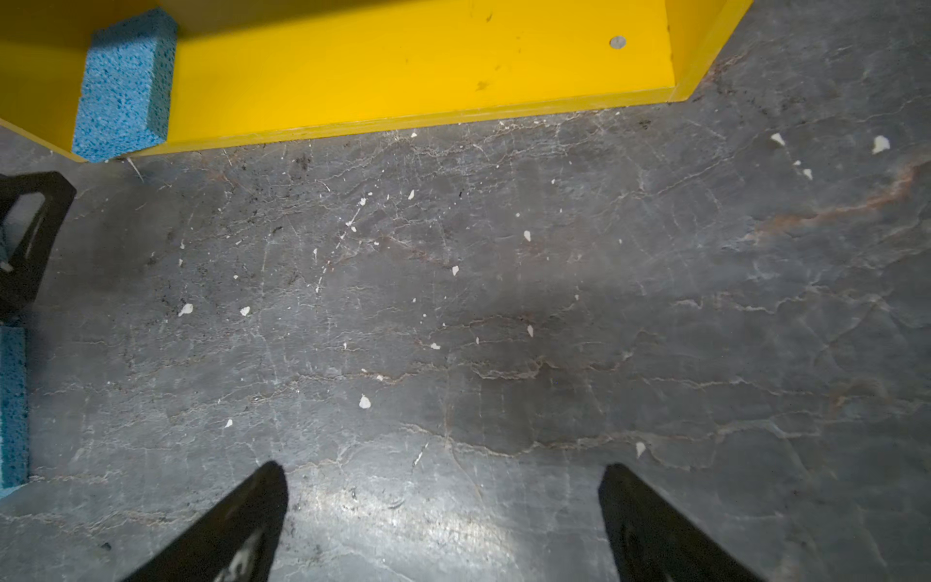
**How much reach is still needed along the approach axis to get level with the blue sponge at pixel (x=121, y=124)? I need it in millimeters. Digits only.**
224

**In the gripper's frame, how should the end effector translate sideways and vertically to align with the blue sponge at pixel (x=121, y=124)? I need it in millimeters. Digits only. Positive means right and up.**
-264, 84

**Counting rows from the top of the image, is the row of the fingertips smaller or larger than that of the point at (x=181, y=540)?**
smaller

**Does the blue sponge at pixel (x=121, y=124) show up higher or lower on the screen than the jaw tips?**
higher

